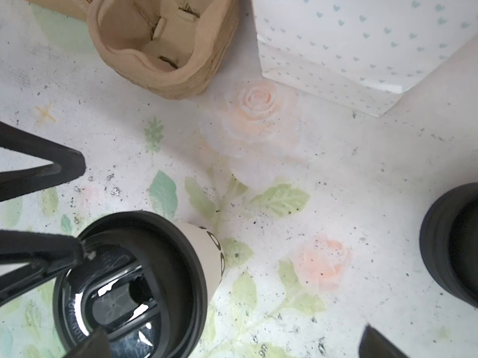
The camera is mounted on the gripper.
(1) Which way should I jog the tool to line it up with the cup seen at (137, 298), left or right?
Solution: left
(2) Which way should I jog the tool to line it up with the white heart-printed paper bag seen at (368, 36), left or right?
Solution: right
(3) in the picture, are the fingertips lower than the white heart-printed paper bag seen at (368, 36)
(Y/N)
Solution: Y
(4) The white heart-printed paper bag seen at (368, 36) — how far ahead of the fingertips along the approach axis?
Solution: 9.4 cm
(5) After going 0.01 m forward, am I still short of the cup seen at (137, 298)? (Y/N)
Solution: Y
